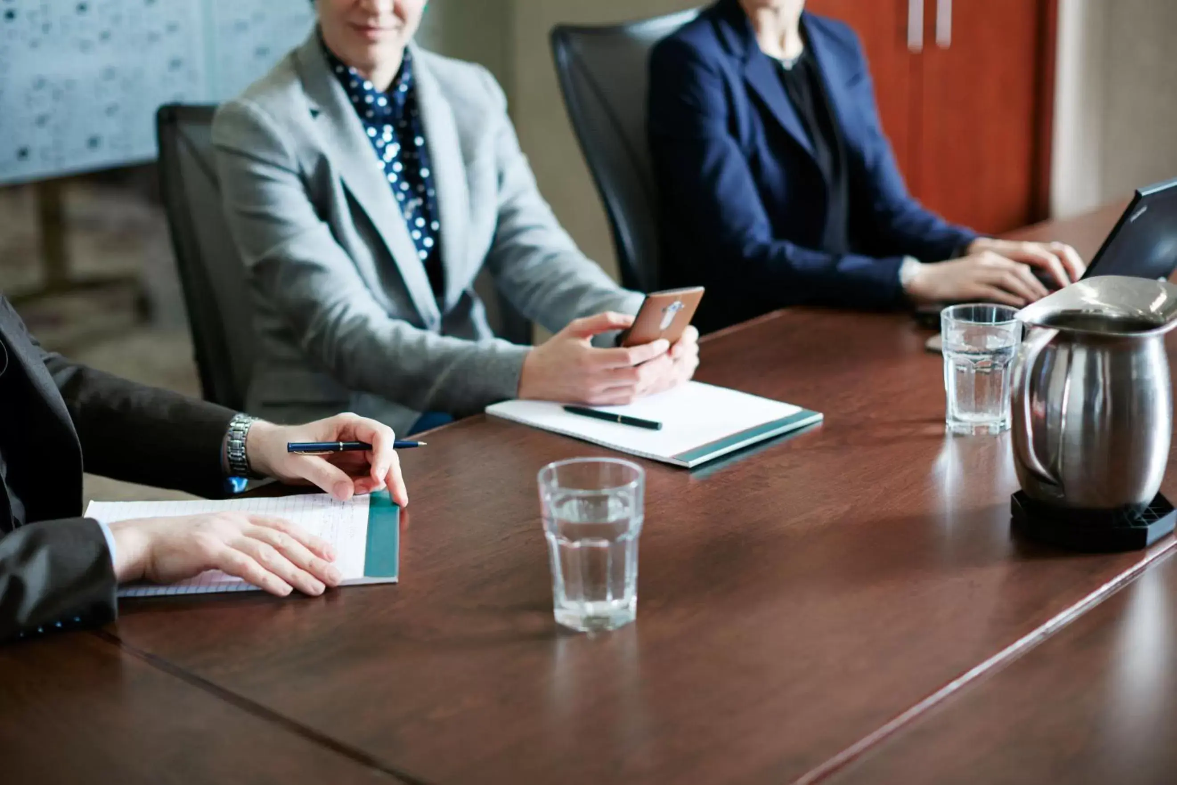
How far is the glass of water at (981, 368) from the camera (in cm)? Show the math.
Opposite edges: (981, 302), (985, 434)
Actual span ≈ 14.3 cm
Span in pixels = √((985 − 981)² + (434 − 302)²) = 132 px
Focal length ≈ 1400 px
Depth = focal length × actual span ÷ span in pixels = 1400 × 14.3 ÷ 132 = 151.7 cm
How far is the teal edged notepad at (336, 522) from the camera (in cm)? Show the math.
Opposite edges: (85, 517), (396, 505)
Actual span ≈ 27.9 cm
Span in pixels = √((396 − 85)² + (517 − 505)²) = 311 px
Depth = focal length × actual span ÷ span in pixels = 1400 × 27.9 ÷ 311 = 125.6 cm
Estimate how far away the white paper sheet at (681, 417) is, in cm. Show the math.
Opposite edges: (486, 409), (822, 417)
Actual span ≈ 37.1 cm
Span in pixels = √((822 − 486)² + (417 − 409)²) = 336 px
Depth = focal length × actual span ÷ span in pixels = 1400 × 37.1 ÷ 336 = 154.6 cm
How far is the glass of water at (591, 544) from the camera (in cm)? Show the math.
Opposite edges: (591, 457), (591, 631)
Actual span ≈ 13.2 cm
Span in pixels = 631 − 457 = 174 px
Depth = focal length × actual span ÷ span in pixels = 1400 × 13.2 ÷ 174 = 106.2 cm
